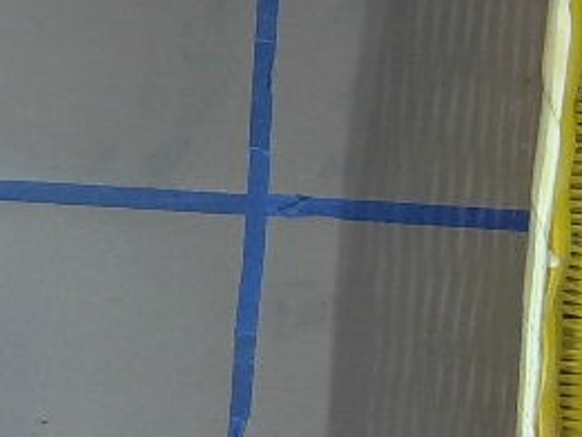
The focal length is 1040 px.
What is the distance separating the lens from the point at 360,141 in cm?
48.3

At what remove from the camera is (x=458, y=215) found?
0.492 meters

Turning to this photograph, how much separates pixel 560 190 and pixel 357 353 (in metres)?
0.121

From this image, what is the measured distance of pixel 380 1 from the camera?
47.7 centimetres

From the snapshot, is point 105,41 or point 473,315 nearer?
point 105,41

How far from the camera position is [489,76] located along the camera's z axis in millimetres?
487

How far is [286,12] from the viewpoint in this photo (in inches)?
18.61

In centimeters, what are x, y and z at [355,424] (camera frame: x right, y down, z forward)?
(3.0, 9.7, 49.5)

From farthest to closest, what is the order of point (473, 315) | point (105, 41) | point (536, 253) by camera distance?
point (473, 315)
point (105, 41)
point (536, 253)

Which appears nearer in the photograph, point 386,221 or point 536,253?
point 536,253

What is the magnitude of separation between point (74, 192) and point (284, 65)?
11.3 centimetres

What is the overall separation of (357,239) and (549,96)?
114mm

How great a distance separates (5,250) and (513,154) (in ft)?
0.787

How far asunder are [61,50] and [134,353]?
0.473 feet

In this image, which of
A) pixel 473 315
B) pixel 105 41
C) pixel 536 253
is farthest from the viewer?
pixel 473 315

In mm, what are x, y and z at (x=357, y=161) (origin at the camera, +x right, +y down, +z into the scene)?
(31, -26, 483)

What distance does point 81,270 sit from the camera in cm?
47.3

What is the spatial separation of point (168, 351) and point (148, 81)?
126 mm

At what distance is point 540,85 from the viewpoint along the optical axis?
49.1 cm

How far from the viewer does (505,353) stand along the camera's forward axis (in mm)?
501

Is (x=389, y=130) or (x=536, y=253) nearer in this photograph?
(x=536, y=253)

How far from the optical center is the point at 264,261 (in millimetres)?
483

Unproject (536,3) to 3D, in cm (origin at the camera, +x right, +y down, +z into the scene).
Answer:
(11.2, -9.9, 48.7)
